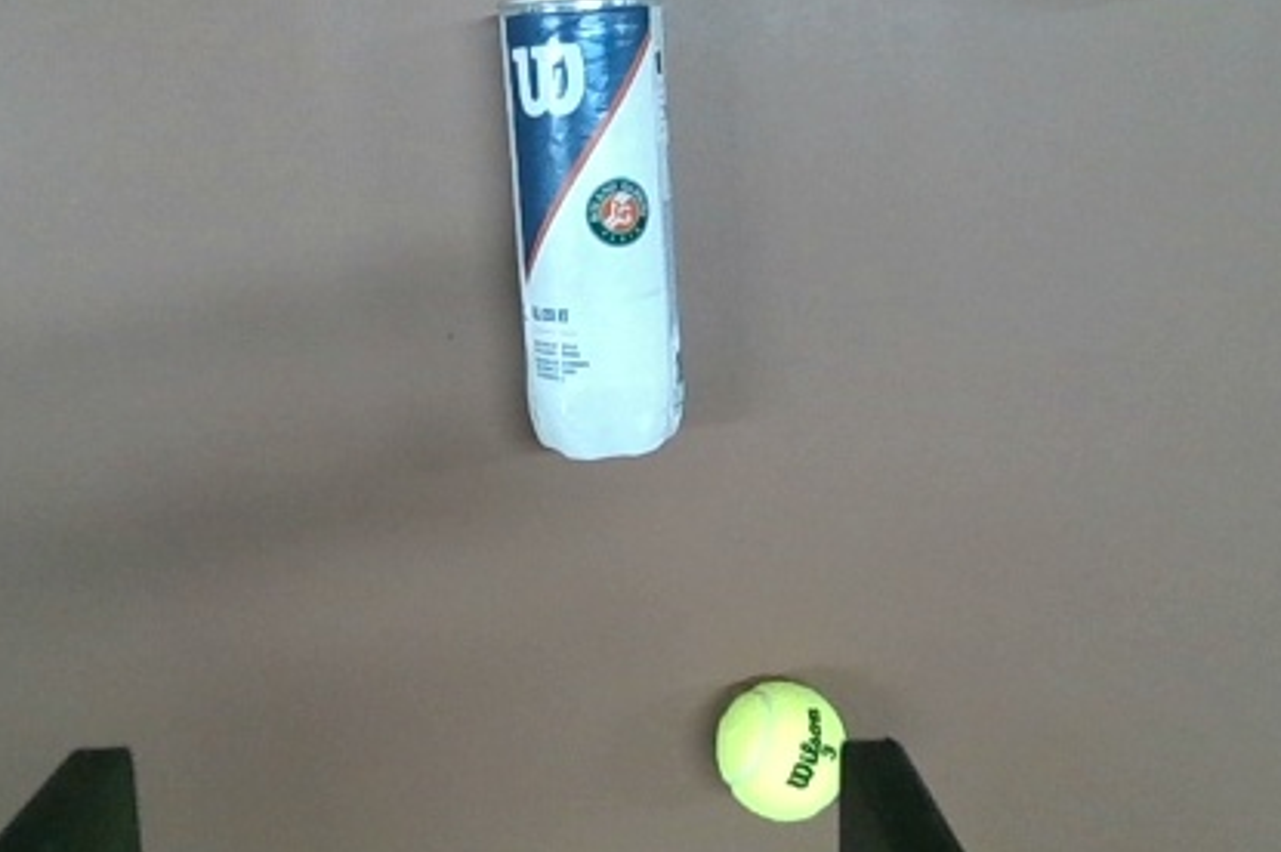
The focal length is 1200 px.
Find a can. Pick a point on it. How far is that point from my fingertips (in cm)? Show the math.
Where the fingertips would meet: at (490, 761), depth ~ 16.4 cm
Can: at (578, 50), depth ~ 50.0 cm
Forward = object depth - fingertip depth = 50.0 - 16.4 = 33.6 cm
Right of the fingertips ~ 1.5 cm
Down from the fingertips ~ -17.5 cm
Total distance = sqrt(forward**2 + right**2 + down**2) = sqrt(33.6**2 + 1.5**2 + (-17.5)**2) = 37.9 cm
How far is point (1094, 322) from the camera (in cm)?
59.6
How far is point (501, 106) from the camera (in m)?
0.580
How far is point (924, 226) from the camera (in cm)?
58.7
